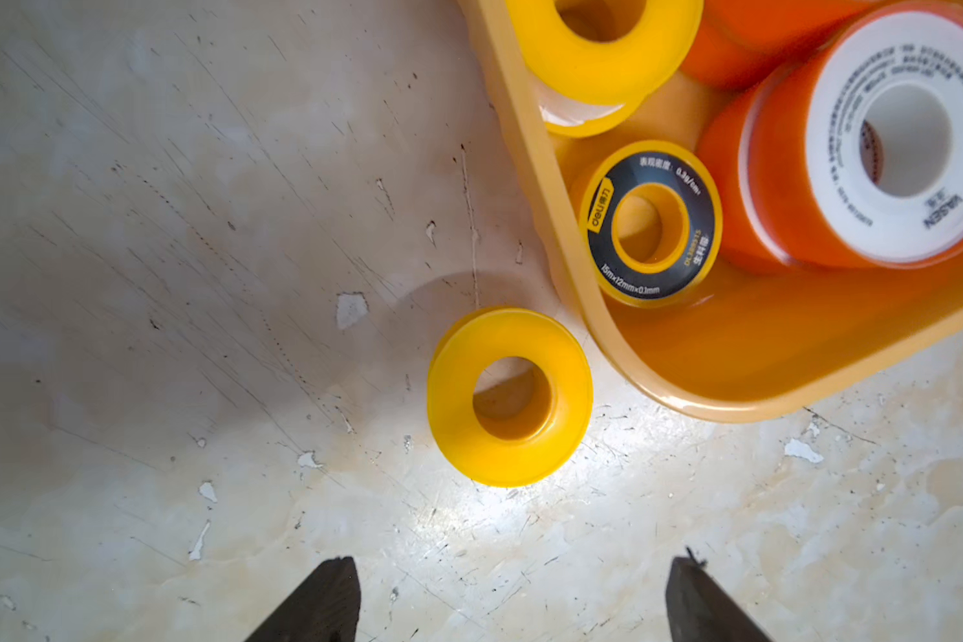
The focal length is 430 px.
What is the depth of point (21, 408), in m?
0.144
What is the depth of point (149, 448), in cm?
15.1
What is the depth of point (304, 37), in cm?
14.5
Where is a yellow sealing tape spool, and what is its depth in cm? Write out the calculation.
Location: (507, 451)
Edge pixels: (509, 307), (509, 487)
Size in pixels = 487 − 307 = 180 px
Real size ≈ 5.7 cm
Distance from the camera = focal length × real size ÷ size in pixels = 430 × 5.7 ÷ 180 = 13.6 cm
